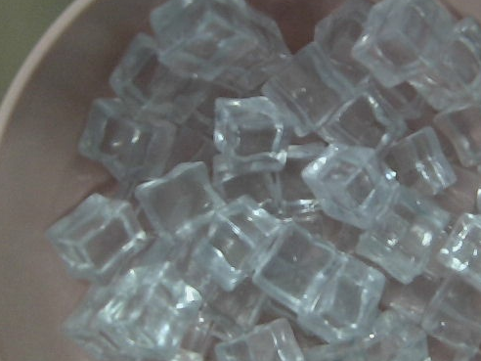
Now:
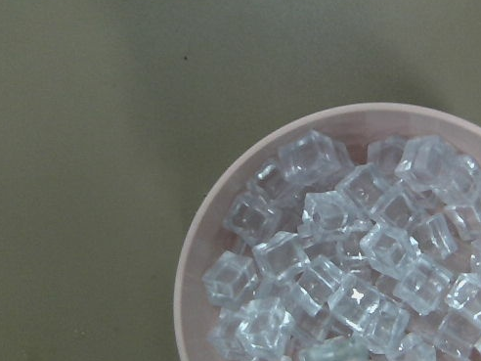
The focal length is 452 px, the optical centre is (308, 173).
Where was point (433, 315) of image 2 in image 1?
[421, 282]
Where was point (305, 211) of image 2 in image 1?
[217, 131]
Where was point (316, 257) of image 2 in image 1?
[234, 200]
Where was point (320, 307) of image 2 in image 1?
[243, 276]
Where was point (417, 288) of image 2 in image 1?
[394, 240]
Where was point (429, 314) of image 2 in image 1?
[414, 281]
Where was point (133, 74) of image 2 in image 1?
out of view
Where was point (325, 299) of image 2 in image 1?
[249, 264]
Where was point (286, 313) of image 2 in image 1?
[188, 287]
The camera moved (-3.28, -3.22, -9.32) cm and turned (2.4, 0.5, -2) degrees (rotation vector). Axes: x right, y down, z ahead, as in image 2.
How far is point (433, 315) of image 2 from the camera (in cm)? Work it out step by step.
In image 1: (421, 282)
Lens distortion: small
Without the rotation = (421, 282) rotated by (-2.4, -0.5, 2) degrees = (414, 306)
Shift in x = 414 - 433 = -19 px
Pixels from centre = 414 - 308 = 106 px
Depth = (focal length · move right - pixels from centre · move ahead) / shift = (452 · (-3.28) - 106 · (-9.32)) / (-19) = (-1482.56 - (-987.92)) / (-19) = -494.64 / (-19) = 26.0 cm
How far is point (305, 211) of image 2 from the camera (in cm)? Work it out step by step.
In image 1: (217, 131)
Lens distortion: small
Without the rotation = (217, 131) rotated by (-2.4, -0.5, 2) degrees = (214, 147)
Shift in x = 214 - 305 = -91 px
Pixels from centre = 214 - 308 = -94 px
Depth = (focal length · move right - pixels from centre · move ahead) / shift = (452 · (-3.28) - (-94) · (-9.32)) / (-91) = (-1482.56 - 876.08) / (-91) = -2358.64 / (-91) = 25.9 cm
